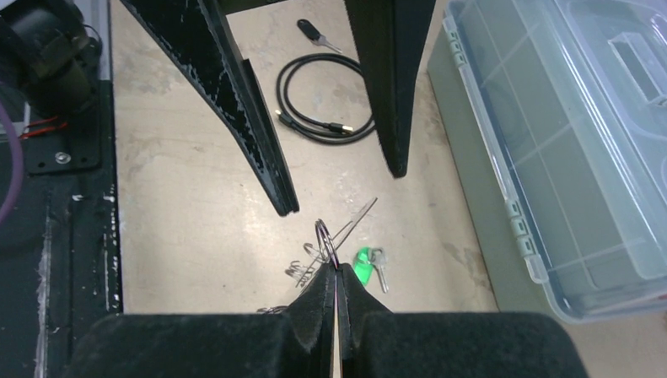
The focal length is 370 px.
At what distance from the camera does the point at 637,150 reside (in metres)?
0.29

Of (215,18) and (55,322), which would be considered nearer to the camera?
(215,18)

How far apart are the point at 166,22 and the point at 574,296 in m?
0.37

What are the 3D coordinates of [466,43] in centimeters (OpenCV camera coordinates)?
(16.9, -18.4, 45.8)

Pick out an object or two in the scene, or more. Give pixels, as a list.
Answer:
- green-headed key [363, 267]
- small silver ring [325, 235]

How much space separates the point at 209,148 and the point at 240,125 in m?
0.38

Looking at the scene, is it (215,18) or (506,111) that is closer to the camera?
(215,18)

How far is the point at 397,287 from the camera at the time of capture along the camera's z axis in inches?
16.69

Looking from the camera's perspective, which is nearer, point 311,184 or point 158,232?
point 158,232

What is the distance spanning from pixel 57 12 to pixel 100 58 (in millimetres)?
150

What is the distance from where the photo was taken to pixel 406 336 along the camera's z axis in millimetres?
33

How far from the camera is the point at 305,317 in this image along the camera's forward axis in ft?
0.28

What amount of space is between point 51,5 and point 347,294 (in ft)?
1.32

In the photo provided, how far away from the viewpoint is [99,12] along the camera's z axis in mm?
521

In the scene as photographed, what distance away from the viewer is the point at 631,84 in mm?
325

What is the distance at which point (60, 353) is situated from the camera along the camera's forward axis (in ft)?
1.10

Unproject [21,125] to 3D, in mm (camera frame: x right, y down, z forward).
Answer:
(-354, -72, 419)

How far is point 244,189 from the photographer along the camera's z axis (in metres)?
0.44
